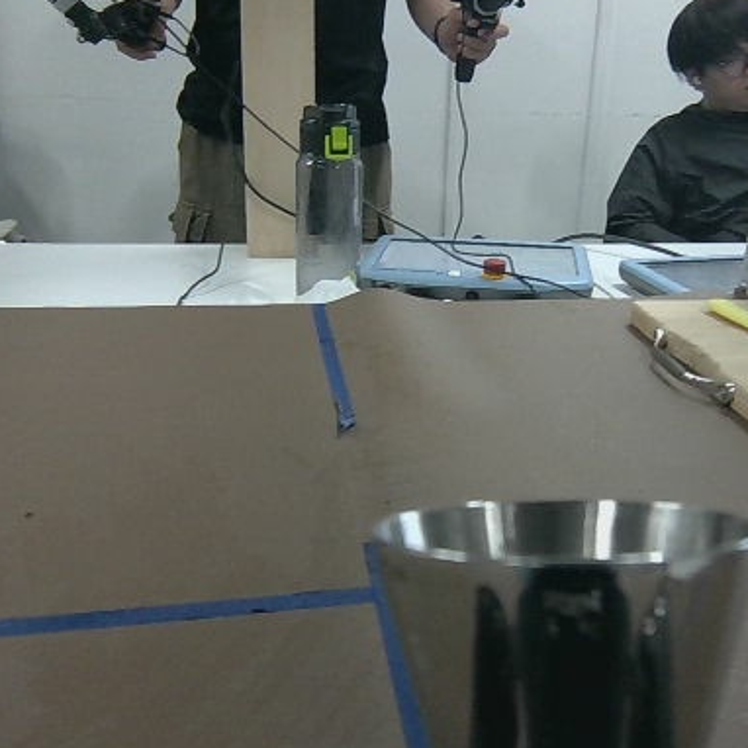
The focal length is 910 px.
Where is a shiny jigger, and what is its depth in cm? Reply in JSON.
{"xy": [566, 631], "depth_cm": 19.6}
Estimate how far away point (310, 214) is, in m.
0.95
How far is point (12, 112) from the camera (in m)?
2.33
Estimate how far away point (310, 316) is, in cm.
69.3
